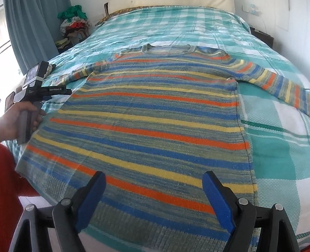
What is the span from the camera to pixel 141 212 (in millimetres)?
123

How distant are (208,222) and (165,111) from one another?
0.16 metres

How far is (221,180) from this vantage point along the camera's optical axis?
0.435 feet

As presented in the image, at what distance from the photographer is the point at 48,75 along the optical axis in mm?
593

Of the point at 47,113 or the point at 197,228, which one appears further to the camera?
the point at 47,113

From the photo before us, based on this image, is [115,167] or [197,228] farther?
[115,167]

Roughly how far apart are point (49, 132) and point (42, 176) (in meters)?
0.10

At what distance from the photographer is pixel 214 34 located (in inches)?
24.58

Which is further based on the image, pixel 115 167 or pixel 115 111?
pixel 115 111

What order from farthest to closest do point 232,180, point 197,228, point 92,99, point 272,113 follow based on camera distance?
point 92,99 > point 272,113 > point 232,180 > point 197,228

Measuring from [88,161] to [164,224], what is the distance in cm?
12.4

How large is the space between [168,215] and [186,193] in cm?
2.9

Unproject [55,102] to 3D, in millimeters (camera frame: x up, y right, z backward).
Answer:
(69, -276, -317)

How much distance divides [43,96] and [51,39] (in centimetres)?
204.6

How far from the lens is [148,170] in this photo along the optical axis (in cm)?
15.5

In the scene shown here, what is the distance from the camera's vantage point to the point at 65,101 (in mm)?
292

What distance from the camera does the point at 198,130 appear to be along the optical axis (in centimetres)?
18.4

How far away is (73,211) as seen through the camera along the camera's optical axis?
0.06 metres

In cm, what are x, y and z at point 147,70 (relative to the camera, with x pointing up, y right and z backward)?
(13.4, -1.7, -32.3)

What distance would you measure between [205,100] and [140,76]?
6.31 inches

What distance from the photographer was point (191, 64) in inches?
12.45

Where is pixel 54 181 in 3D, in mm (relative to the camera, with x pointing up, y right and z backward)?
(-78, -145, -152)

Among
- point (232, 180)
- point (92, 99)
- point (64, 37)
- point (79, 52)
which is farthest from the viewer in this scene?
point (64, 37)
